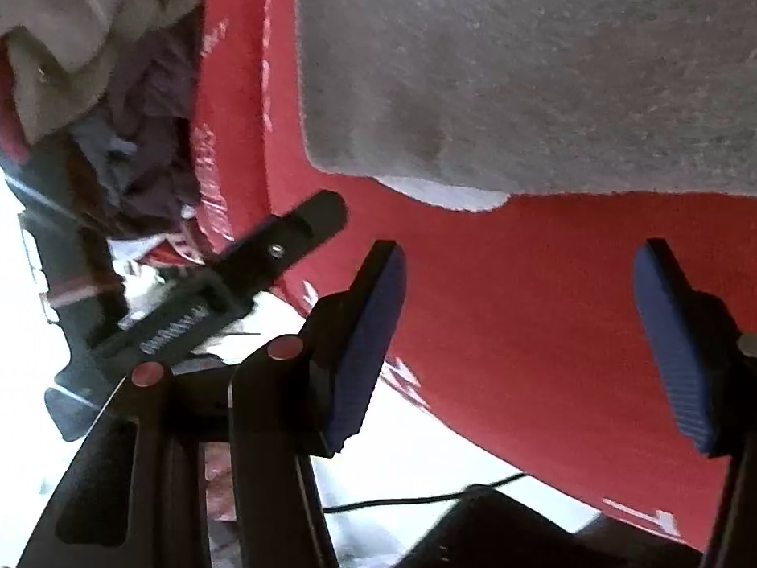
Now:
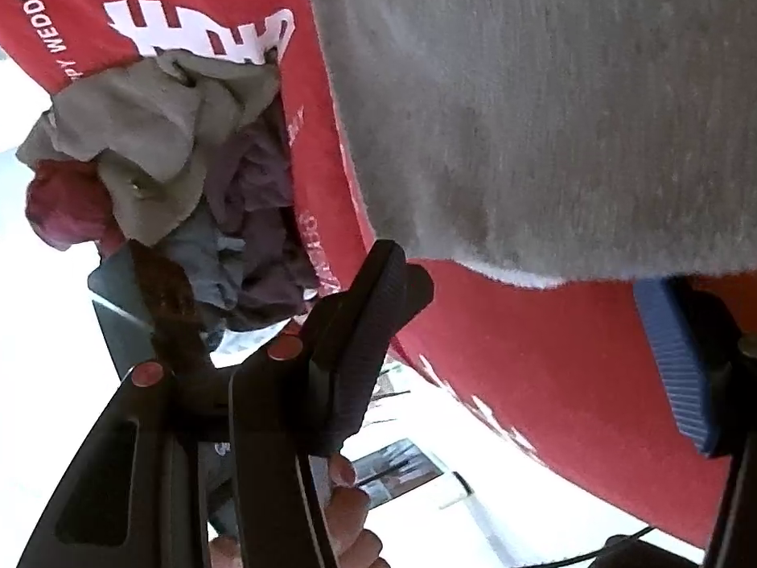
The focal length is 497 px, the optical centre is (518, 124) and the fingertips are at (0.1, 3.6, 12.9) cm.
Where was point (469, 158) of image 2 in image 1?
[433, 80]
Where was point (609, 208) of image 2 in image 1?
[585, 128]
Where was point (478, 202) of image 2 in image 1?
[433, 121]
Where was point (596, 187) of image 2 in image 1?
[573, 112]
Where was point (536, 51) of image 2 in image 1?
out of view
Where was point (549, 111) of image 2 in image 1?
[531, 47]
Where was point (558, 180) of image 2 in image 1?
[532, 105]
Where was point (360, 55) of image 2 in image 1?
out of view
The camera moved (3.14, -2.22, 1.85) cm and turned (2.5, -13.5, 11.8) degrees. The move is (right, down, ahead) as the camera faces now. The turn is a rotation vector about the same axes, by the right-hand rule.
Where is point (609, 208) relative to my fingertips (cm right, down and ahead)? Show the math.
Match in image 1: (585, 128)
Lens distortion: small
Corrected for the turn = (585, 128) rotated by (-2.5, 13.5, -11.8) degrees = (711, 123)
Disparity in x = 711 - 609 = 102 px
Pixels from centre = 711 - 518 = 193 px
Depth = (focal length × move right - pixels from centre × move ahead) / disparity = (497 × 3.14 - 193 × 1.85) / 102 = (1560.58 - 357.05) / 102 = 1203.53 / 102 = 11.8 cm
Right of the camera = (x - centre x) × depth / focal length = (609 - 518) × 11.8 / 497 = 2.2 cm
Down from the camera = (y - centre y) × depth / focal length = (208 - 124) × 11.8 / 497 = 2.0 cm
Offset = (right, down, depth) - fingertips = (2.2, 2.0, 11.8) - (0.1, 3.6, 12.9) = (2.1, -1.6, -1.1) cm
If I closed now, would that point be between the fingertips? no
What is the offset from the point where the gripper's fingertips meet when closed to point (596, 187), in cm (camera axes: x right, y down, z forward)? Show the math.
Match in image 1: (573, 112)
Lens distortion: small
Corrected for the turn = (573, 112) rotated by (-2.5, 13.5, -11.8) degrees = (695, 109)
Disparity in x = 695 - 596 = 99 px
Pixels from centre = 695 - 518 = 177 px
Depth = (focal length × move right - pixels from centre × move ahead) / disparity = (497 × 3.14 - 177 × 1.85) / 99 = (1560.58 - 327.45) / 99 = 1233.13 / 99 = 12.5 cm
Right of the camera = (x - centre x) × depth / focal length = (596 - 518) × 12.5 / 497 = 2.0 cm
Down from the camera = (y - centre y) × depth / focal length = (187 - 124) × 12.5 / 497 = 1.6 cm
Offset = (right, down, depth) - fingertips = (2.0, 1.6, 12.5) - (0.1, 3.6, 12.9) = (1.9, -2.0, -0.4) cm
If I closed now, would that point be between the fingertips? no
